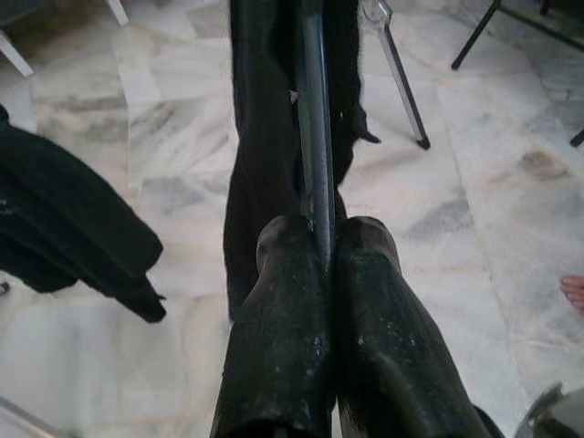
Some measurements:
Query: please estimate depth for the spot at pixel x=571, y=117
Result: 39.7 inches
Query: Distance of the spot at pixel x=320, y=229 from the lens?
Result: 3.1 inches
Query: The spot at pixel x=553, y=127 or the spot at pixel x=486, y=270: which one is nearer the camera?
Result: The spot at pixel x=486, y=270
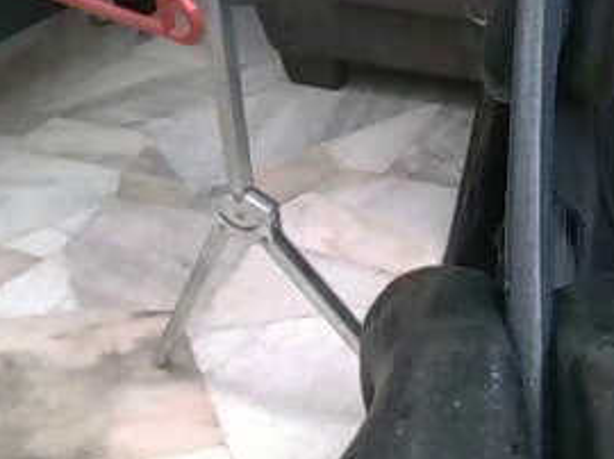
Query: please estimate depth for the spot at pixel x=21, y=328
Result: 55.0 inches
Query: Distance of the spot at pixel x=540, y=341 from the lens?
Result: 2.9 inches
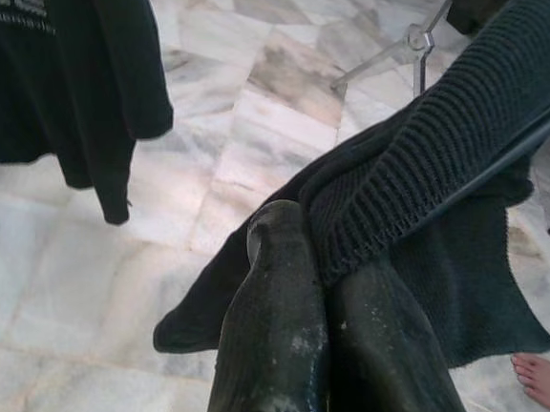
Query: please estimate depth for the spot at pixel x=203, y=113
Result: 41.1 inches
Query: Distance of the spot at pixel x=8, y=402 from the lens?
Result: 23.7 inches
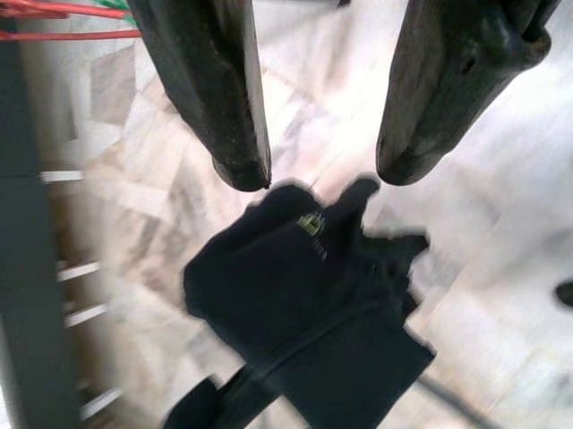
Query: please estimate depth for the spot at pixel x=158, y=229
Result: 52.2 inches
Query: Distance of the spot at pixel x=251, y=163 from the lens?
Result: 3.3 inches
